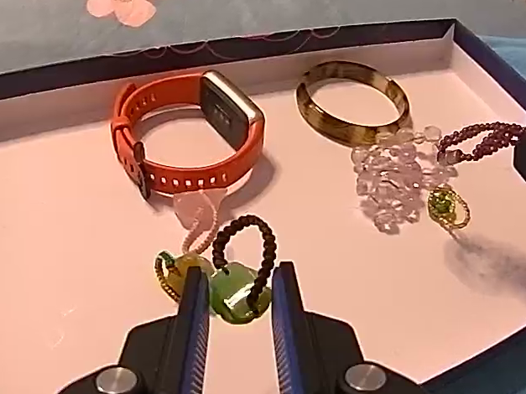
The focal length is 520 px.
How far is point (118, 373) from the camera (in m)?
0.08
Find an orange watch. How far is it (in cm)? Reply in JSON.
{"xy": [223, 106], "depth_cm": 23.6}
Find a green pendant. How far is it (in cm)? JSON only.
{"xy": [232, 283], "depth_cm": 12.7}
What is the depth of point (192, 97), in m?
0.25
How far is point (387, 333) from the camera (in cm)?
17.9
